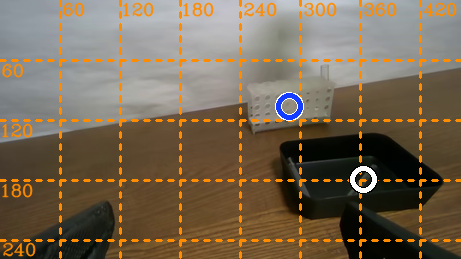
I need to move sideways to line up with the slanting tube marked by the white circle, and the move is 20.8 cm right.
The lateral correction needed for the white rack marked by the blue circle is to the right.
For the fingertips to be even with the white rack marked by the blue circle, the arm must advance 39.6 cm.
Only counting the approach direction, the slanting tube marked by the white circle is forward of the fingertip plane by 22.5 cm.
